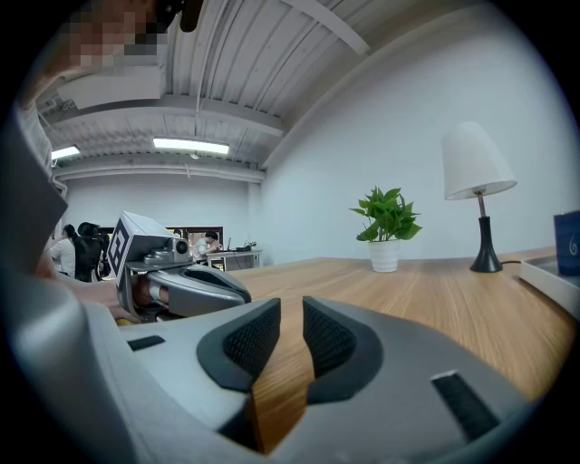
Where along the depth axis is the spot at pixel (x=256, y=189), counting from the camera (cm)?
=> 312.8 cm or so.
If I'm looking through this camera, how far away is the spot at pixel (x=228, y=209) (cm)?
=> I'd say 295.9 cm.
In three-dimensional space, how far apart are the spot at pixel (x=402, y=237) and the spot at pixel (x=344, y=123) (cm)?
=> I get 139.4 cm.
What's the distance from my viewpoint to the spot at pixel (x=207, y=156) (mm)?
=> Close to 2569 mm.
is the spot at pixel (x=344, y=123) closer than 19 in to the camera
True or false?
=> false
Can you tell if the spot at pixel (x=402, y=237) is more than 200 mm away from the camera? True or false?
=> true
